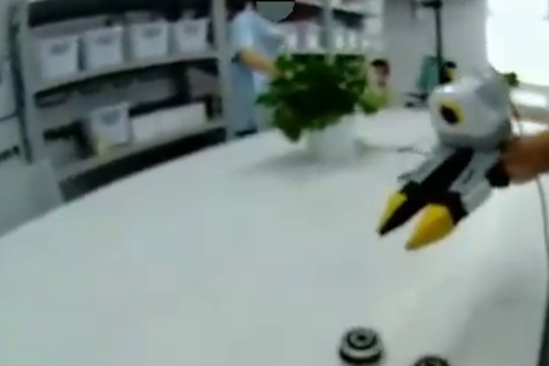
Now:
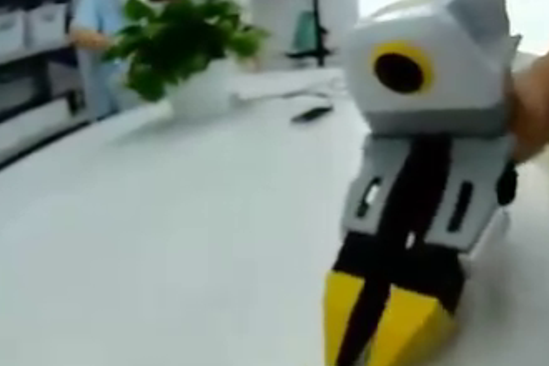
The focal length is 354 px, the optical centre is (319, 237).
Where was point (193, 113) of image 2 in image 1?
[324, 154]
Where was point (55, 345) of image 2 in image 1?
[234, 301]
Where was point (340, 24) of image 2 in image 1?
[466, 59]
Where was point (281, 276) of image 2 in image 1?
[362, 288]
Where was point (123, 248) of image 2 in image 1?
[275, 256]
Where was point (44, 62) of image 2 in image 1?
[184, 67]
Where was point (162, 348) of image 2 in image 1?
[296, 310]
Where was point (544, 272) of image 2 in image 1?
[508, 313]
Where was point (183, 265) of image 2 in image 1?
[311, 272]
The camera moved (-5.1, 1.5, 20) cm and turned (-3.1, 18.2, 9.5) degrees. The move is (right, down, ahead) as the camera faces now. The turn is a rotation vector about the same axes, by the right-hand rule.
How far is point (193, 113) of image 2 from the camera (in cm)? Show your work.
Match in image 1: (324, 154)
Lens distortion: too large to triangulate
Depth by eye ≈ 70.2 cm
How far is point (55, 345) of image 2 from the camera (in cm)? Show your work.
Match in image 1: (234, 301)
Lens distortion: too large to triangulate
Depth by eye ≈ 16.8 cm
